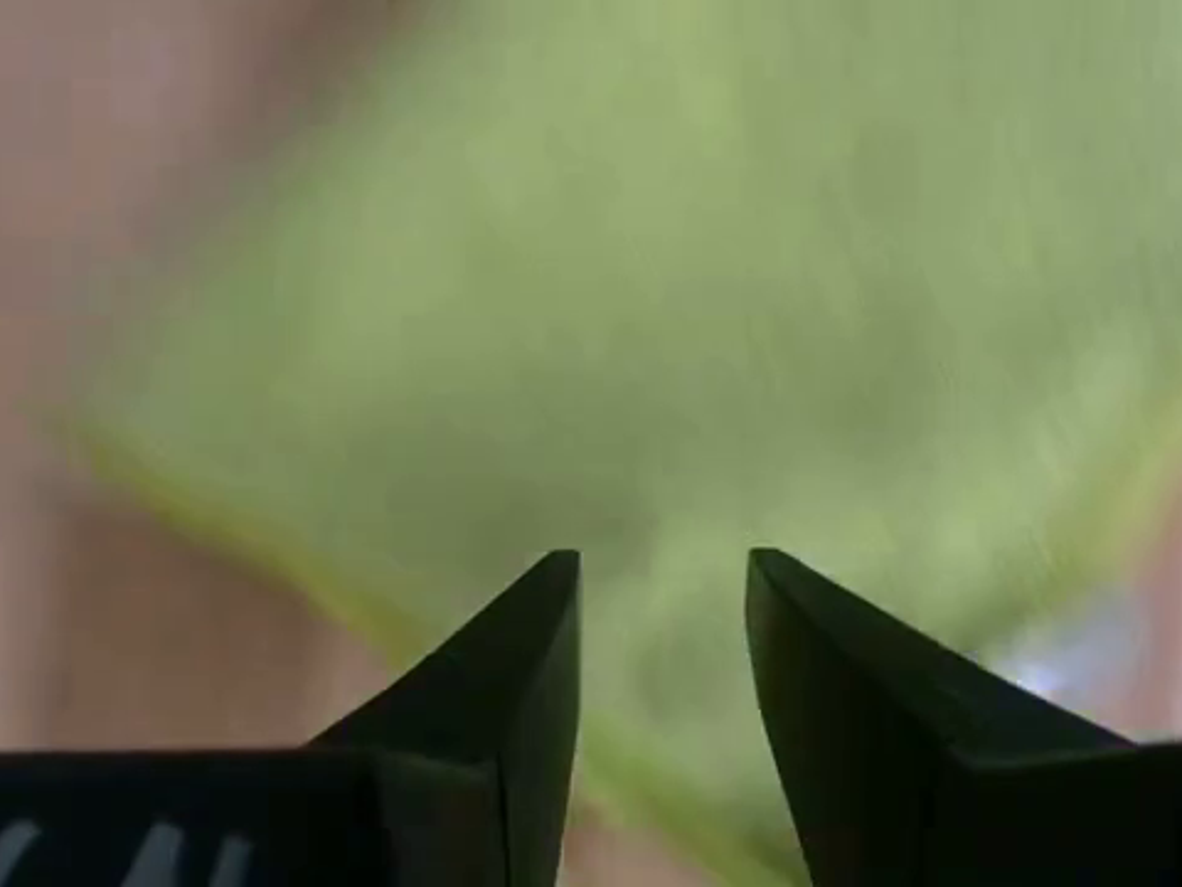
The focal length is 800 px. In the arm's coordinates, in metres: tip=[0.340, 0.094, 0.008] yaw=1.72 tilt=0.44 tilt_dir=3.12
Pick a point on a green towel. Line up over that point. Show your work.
Green towel: at (707, 279)
Spot straight below the gripper: (647, 574)
Error right in the picture ≈ 0.010 m
Error up in the picture ≈ 0.045 m
Picture right, in the arm's axes = (cos(yaw), sin(yaw)) = (cos(1.72), sin(1.72)) = (-0.149, 0.989)
Picture up, in the arm's axes = (-sin(yaw), cos(yaw)) = (-0.989, -0.149)
Move = error right × picture right + error up × picture up = 0.010 × (-0.149, 0.989) + 0.045 × (-0.989, -0.149) = (-0.046, 0.003) m
New position = tip + move = (0.340, 0.094) + (-0.046, 0.003) = (0.294, 0.097) m
Length of the move = √((-0.046)² + 0.003²) = 0.046 m
Already lined up (within 0.02 m)? 0.046 ≥ 0.02, so no
